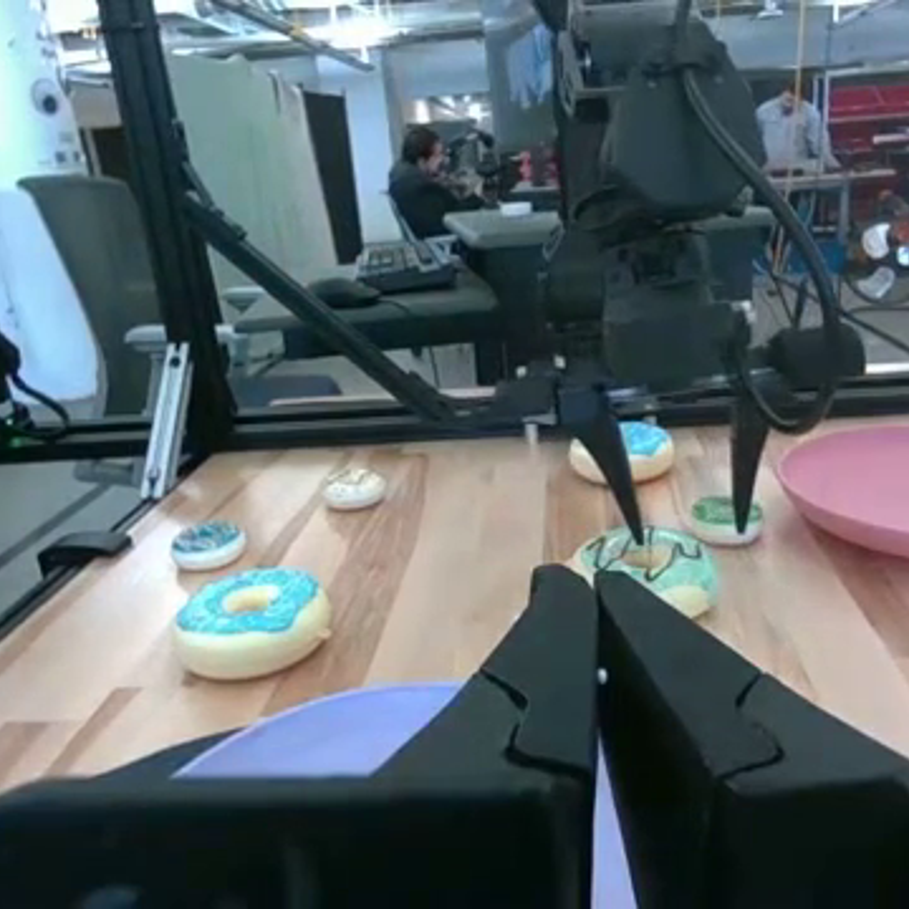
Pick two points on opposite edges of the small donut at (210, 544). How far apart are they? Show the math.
Real size: about 4.6 cm
Edge pixels: (172, 545), (243, 545)
Size in the image = 243 - 172 = 71 px
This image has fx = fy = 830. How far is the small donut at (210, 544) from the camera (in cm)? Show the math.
Depth = focal length * real size / size in the image = 830 * 4.6 / 71 = 53.8 cm
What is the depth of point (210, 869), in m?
0.04
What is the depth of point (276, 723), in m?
0.34
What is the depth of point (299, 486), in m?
0.68
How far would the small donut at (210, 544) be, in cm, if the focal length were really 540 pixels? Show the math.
Depth = focal length * real size / size in the image = 540 * 4.6 / 71 = 35.0 cm
